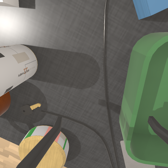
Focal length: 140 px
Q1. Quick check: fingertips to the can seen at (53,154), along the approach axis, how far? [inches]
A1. about 1.0 in

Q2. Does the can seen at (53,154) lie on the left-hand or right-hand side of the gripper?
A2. left

